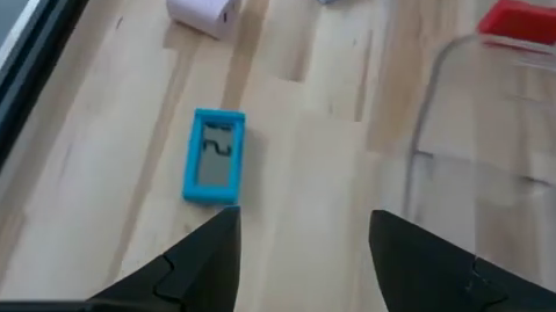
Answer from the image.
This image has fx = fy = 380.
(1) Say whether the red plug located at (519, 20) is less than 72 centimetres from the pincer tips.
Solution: yes
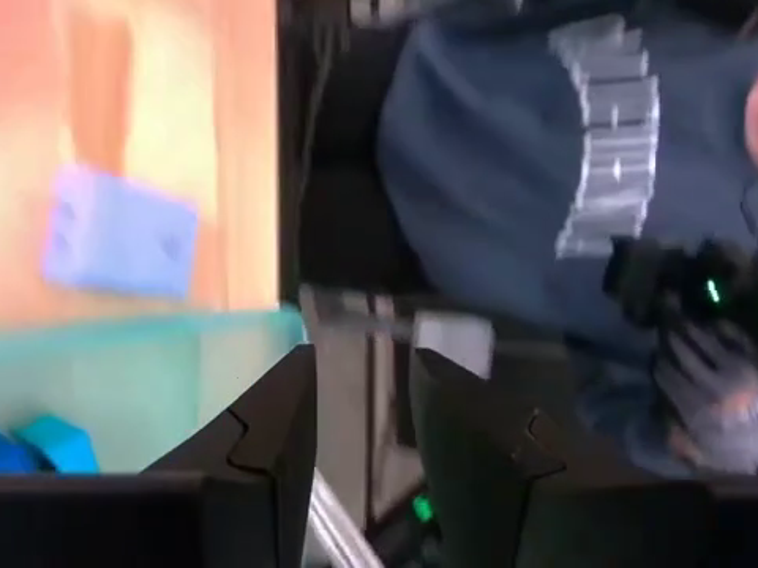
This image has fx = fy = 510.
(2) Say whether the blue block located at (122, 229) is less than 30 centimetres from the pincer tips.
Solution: yes
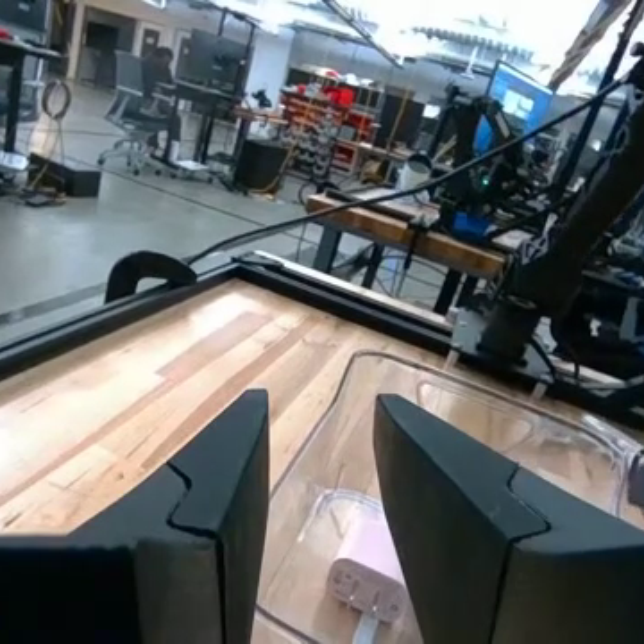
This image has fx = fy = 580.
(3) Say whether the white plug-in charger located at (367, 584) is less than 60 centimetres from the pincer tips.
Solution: yes
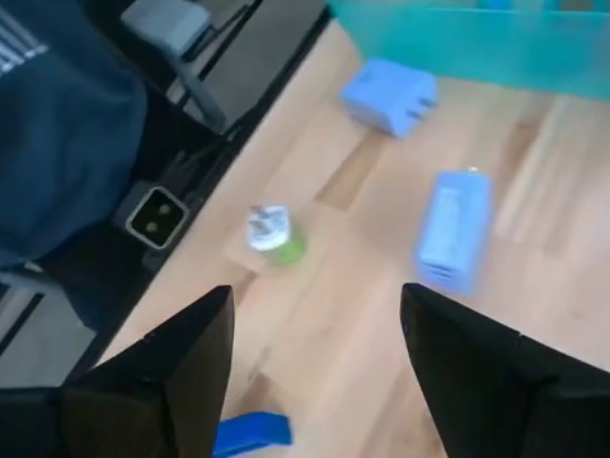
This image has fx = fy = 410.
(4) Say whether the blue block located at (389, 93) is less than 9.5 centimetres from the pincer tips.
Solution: no
